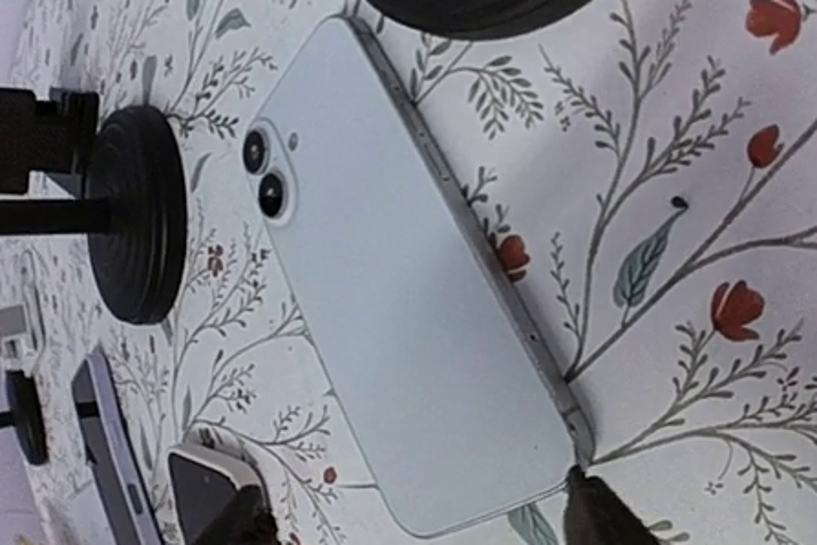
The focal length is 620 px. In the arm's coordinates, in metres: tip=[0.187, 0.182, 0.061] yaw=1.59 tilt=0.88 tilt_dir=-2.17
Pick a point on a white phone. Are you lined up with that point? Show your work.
White phone: pixel (468, 423)
Going straight down, the gripper lands at: (568, 432)
Offset right in the picture ≈ -0.027 m
Offset up in the picture ≈ -0.002 m
Picture right, in the arm's axes = (cos(yaw), sin(yaw)) = (cos(1.59), sin(1.59)) = (-0.019, 1.000)
Picture up, in the arm's axes = (-sin(yaw), cos(yaw)) = (-1.000, -0.019)
Move = offset right × picture right + offset up × picture up = -0.027 × (-0.019, 1.000) + (-0.002) × (-1.000, -0.019) = (0.003, -0.027) m
New position = tip + move = (0.187, 0.182) + (0.003, -0.027) = (0.190, 0.155) m
Distance to move = √(0.003² + (-0.027)²) = 0.027 m
Lined up (within 0.02 m)? 0.027 ≥ 0.02, so no
